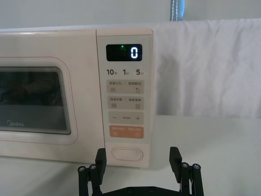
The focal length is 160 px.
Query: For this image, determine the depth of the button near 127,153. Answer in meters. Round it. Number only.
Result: 0.29
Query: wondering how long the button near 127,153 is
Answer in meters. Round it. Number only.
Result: 0.06
